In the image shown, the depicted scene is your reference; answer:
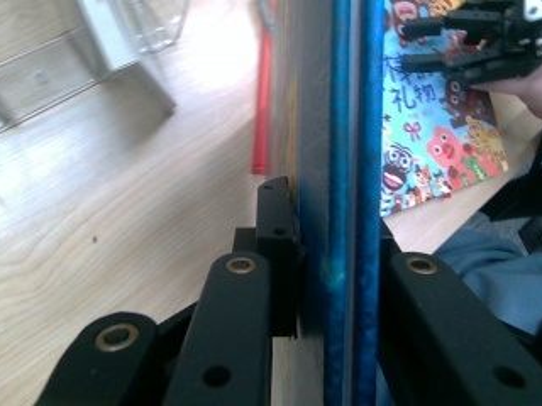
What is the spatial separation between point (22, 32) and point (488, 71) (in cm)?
42.0

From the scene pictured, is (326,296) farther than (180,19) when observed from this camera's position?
No

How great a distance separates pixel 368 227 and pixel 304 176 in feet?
0.100

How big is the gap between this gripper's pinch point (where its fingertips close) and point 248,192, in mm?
252

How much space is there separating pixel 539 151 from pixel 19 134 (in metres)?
0.605

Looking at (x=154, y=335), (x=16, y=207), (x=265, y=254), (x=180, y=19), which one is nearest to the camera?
(x=154, y=335)

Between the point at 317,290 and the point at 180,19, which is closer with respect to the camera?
the point at 317,290

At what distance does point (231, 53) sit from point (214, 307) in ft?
1.122

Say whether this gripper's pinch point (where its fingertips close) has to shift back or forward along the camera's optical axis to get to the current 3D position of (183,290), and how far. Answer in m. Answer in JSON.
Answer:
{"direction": "forward", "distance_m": 0.225}

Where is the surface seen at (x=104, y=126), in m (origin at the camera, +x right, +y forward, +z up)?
(-0.145, 0.319, 0.067)

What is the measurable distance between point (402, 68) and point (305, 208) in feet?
1.199

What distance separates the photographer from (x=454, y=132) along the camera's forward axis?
43.0 centimetres

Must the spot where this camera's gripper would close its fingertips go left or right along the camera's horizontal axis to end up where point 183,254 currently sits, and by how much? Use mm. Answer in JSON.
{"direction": "left", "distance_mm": 90}

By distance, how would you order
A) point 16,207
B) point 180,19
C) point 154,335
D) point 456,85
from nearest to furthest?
1. point 154,335
2. point 16,207
3. point 180,19
4. point 456,85

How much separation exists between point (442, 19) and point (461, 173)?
170 mm

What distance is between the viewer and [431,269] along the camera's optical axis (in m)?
0.076

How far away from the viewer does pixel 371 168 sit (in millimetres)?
63

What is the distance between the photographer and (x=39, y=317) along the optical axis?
0.972ft

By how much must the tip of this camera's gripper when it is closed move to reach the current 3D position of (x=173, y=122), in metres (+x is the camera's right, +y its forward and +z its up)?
(-0.100, 0.228, 0.076)

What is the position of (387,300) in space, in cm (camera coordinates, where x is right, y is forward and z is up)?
(2.4, 7.6, -2.0)

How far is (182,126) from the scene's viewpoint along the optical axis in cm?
34.2

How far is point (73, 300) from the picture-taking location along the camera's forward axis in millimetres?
305

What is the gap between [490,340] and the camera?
5.5cm

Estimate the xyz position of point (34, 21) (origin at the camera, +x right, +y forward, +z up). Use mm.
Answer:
(-197, 304, 152)

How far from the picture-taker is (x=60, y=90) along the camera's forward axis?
30.8 cm

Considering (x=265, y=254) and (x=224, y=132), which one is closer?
(x=265, y=254)

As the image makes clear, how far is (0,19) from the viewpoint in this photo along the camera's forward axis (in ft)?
0.971
